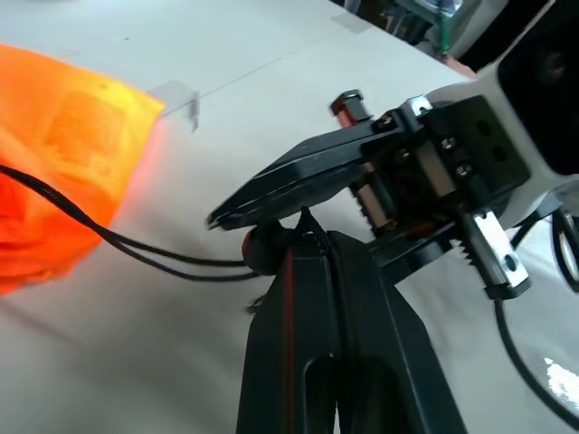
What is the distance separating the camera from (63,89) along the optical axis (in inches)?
8.04

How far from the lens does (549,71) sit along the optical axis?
0.11 metres

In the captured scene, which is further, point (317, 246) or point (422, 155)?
point (422, 155)

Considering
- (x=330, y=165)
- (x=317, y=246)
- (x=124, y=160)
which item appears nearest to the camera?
(x=317, y=246)

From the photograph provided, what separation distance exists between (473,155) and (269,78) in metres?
0.29

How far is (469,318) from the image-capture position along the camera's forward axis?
0.776 feet

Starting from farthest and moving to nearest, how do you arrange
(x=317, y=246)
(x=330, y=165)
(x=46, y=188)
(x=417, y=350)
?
(x=46, y=188)
(x=330, y=165)
(x=317, y=246)
(x=417, y=350)

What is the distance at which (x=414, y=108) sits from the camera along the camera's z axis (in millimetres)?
129

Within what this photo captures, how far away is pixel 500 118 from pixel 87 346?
189 mm

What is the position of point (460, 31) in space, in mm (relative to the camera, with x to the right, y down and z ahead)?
(438, -482, 912)

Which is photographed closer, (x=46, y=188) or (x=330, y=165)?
(x=330, y=165)

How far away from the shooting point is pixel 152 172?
23.4 cm

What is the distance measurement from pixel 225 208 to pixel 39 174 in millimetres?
108

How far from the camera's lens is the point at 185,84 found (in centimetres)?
31.1

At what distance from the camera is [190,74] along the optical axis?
32.5 centimetres

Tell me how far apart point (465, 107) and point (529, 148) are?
2.6cm

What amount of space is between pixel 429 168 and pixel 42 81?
0.21 metres

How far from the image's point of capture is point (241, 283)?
0.20 metres

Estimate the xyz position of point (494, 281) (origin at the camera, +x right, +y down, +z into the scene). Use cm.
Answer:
(6.7, 2.1, 11.7)

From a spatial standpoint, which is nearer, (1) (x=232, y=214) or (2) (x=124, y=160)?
(1) (x=232, y=214)

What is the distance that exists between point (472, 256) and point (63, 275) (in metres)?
0.18

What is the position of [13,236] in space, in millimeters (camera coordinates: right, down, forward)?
(-105, 7, 133)

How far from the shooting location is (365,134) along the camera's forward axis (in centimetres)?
12.3
